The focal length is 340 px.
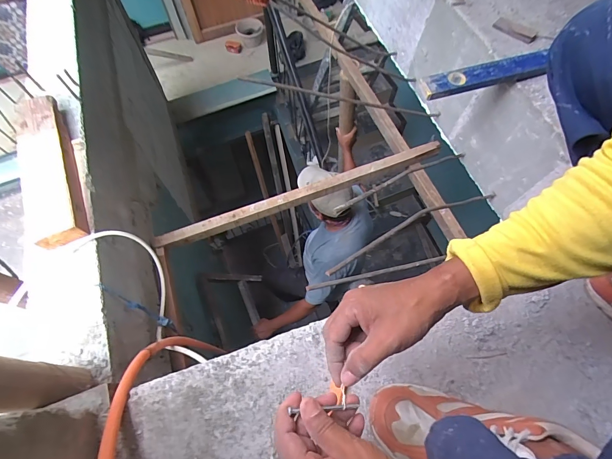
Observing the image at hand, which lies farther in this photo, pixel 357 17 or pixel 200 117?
pixel 200 117

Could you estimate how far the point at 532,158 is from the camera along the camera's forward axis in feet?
2.512

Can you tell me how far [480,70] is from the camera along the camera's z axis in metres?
0.728

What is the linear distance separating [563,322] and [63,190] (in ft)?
3.278

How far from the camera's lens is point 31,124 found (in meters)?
0.823

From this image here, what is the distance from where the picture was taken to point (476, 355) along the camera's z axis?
523 mm

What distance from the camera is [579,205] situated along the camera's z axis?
312 mm

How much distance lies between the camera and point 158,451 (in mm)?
481

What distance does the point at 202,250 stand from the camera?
2.226 m

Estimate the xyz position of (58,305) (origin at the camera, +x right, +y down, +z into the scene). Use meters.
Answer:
(-0.515, 0.159, 0.699)

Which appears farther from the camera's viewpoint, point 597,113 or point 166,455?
point 166,455

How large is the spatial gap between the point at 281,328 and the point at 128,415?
118.8 centimetres

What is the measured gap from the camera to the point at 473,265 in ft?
1.073

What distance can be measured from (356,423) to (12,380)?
478 millimetres

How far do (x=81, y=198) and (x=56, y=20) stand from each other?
2.394ft

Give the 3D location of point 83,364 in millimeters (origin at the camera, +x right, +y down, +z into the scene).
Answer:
(-432, 262, 651)

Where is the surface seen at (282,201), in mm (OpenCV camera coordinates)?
(-79, -96, 1143)

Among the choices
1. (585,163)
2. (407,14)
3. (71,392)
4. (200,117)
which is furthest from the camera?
(200,117)

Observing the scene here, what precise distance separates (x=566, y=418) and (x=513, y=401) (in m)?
0.074

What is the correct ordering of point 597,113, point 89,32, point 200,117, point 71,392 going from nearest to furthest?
point 597,113
point 71,392
point 89,32
point 200,117

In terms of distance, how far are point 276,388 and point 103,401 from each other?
0.269 meters

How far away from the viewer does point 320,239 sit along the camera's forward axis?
1535mm

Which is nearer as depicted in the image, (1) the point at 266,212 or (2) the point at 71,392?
(2) the point at 71,392
